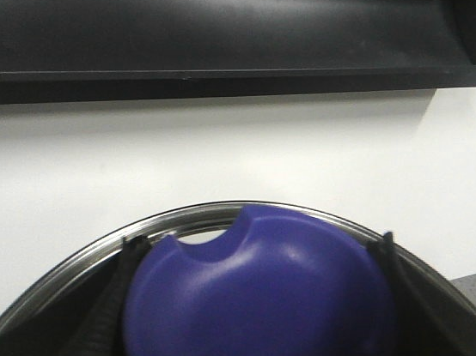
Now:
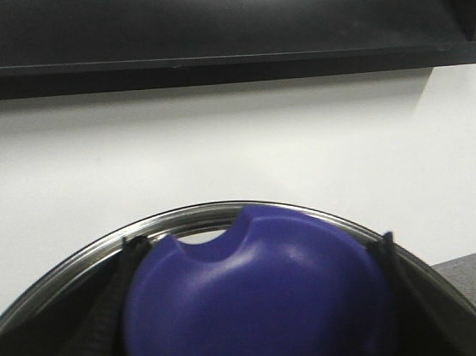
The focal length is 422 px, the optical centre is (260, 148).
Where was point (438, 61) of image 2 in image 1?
[442, 83]
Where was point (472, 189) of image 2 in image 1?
[471, 210]
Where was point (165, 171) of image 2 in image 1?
[167, 181]
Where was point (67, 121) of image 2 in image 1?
[73, 127]
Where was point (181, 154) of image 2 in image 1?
[184, 164]
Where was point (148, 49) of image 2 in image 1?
[158, 59]
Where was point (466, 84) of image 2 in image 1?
[469, 106]
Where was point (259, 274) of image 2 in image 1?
moved
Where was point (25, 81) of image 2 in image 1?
[35, 86]
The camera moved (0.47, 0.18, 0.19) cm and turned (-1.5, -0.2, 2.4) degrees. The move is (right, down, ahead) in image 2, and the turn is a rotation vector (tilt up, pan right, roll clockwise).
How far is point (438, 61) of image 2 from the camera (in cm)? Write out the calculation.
In image 1: (442, 83)
Lens distortion: small
Corrected for the turn = (442, 83) rotated by (1.5, 0.2, -2.4) degrees = (441, 64)
Parallax in x = 441 - 438 = 3 px, too small to triangulate
Estimated depth: about 40.9 cm
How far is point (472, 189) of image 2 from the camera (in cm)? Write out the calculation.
In image 1: (471, 210)
Lens distortion: small
Corrected for the turn = (471, 210) rotated by (1.5, 0.2, -2.4) degrees = (474, 190)
Parallax in x = 474 - 472 = 2 px, too small to triangulate
Estimated depth: about 58.5 cm
